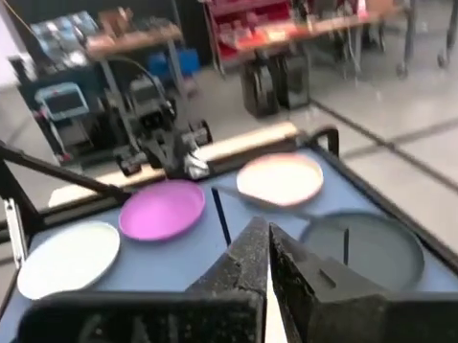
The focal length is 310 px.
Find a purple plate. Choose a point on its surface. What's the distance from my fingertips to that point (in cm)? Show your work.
Where the fingertips would meet: pixel (261, 226), depth ~ 10.9 cm
Purple plate: pixel (161, 211), depth ~ 70.2 cm
Forward = object depth - fingertip depth = 70.2 - 10.9 = 59.3 cm
Right of the fingertips ~ -16.9 cm
Down from the fingertips ~ 6.6 cm
Straight-line distance = sqrt(forward**2 + right**2 + down**2) = sqrt(59.3**2 + (-16.9)**2 + 6.6**2) = 62.0 cm
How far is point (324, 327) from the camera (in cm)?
5.5
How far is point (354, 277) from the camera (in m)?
0.064
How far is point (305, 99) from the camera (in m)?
3.276
